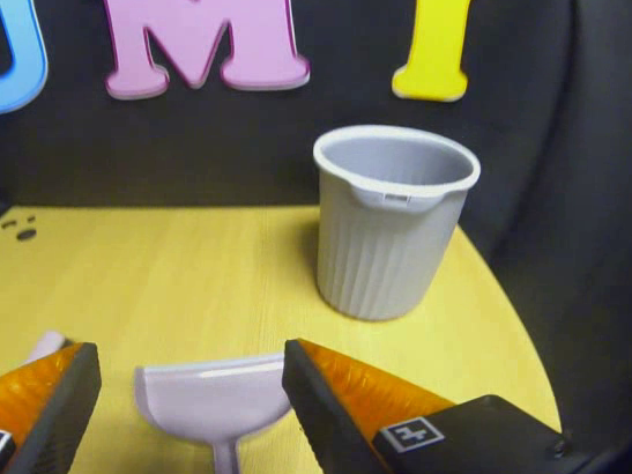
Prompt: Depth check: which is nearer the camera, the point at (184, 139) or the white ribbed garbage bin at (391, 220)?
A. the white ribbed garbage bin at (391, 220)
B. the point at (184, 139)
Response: A

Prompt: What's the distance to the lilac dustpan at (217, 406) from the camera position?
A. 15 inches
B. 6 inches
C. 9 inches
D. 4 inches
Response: A

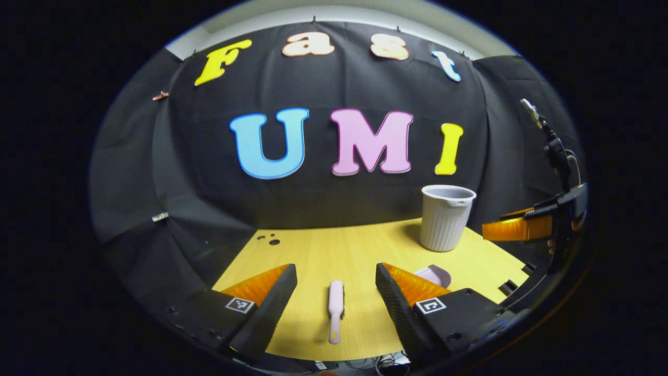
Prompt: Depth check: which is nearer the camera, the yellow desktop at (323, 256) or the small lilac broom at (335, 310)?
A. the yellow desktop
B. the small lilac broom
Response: B

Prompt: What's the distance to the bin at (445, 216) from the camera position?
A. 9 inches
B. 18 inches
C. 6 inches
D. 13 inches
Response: B

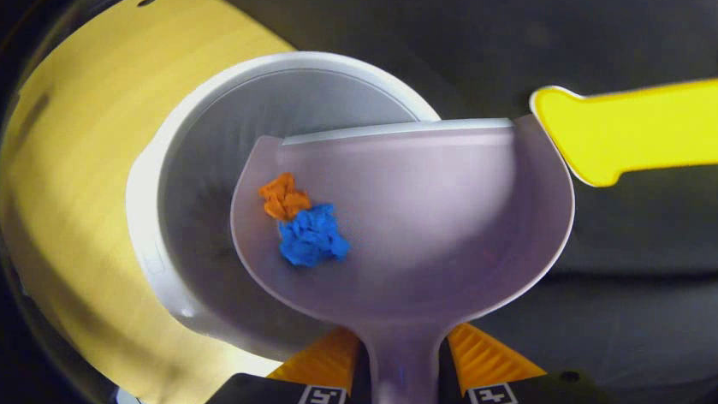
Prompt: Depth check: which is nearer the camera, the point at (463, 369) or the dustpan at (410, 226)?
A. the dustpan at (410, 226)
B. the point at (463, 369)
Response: B

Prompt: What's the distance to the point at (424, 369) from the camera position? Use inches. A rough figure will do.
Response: 4 inches

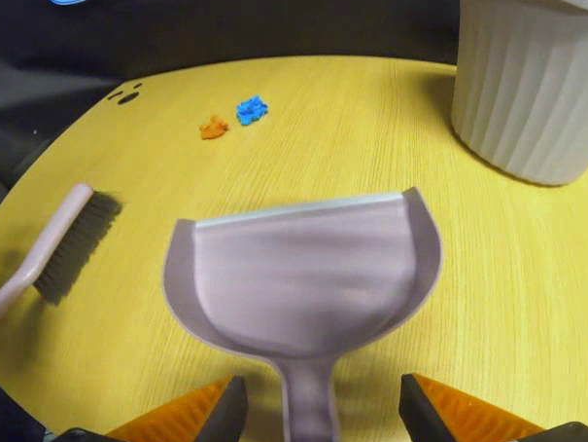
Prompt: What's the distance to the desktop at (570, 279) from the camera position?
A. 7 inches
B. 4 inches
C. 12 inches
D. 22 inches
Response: A

